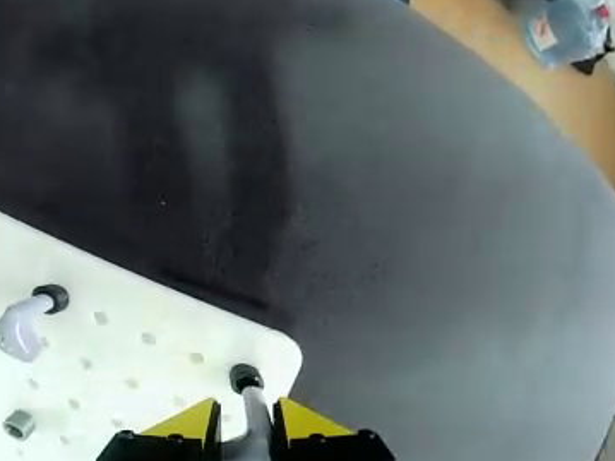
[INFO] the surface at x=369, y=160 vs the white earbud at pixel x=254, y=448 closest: the white earbud at pixel x=254, y=448
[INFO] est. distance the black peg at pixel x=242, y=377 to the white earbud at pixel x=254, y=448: 3.2 cm
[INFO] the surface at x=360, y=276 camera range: 15.6 cm
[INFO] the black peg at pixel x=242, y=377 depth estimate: 12.3 cm
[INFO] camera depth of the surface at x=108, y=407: 11.5 cm
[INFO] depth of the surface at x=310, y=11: 15.9 cm
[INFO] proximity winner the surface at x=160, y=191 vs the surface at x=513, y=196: the surface at x=160, y=191
